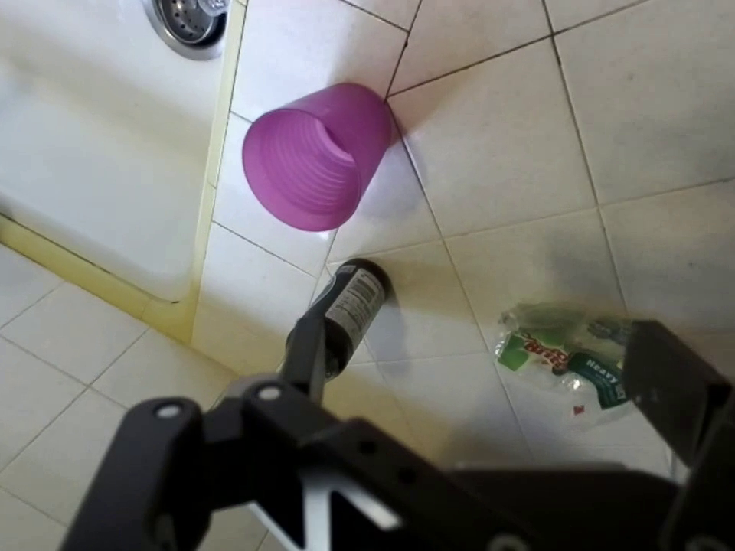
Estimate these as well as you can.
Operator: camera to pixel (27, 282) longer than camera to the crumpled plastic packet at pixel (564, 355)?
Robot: yes
